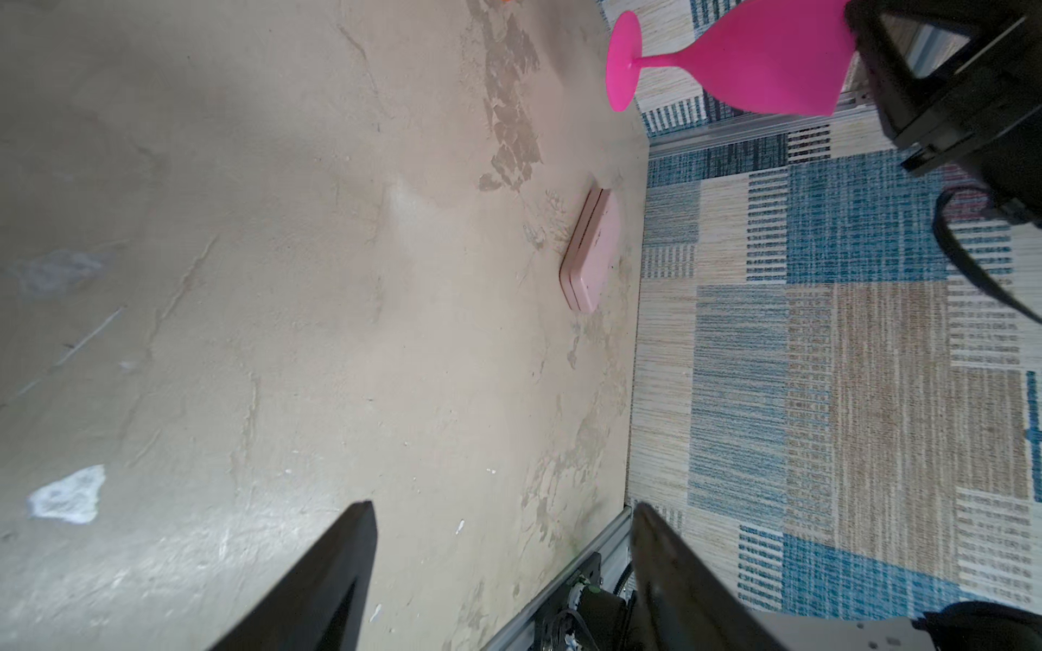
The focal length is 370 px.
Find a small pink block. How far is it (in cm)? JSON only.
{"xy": [588, 263], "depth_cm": 42.0}
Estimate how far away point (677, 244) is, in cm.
76.9
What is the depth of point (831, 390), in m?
0.601
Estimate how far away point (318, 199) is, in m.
0.186
